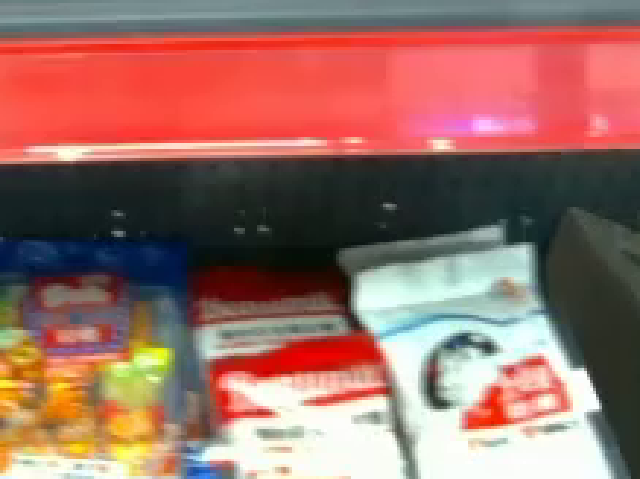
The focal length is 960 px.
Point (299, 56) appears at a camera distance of 12.5 inches.
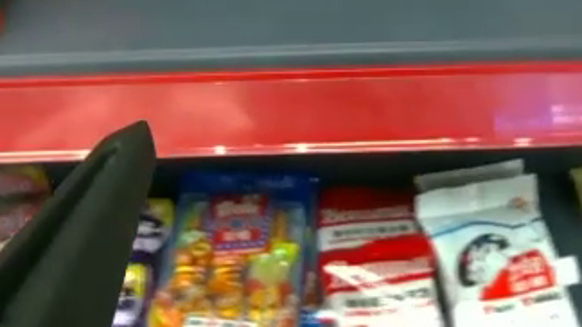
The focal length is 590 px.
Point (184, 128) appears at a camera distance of 11.1 inches.
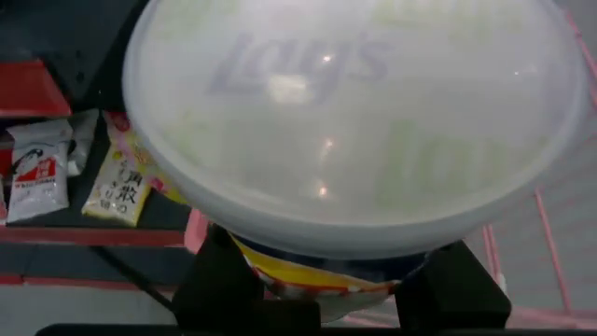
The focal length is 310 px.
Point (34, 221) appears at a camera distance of 25.7 inches.
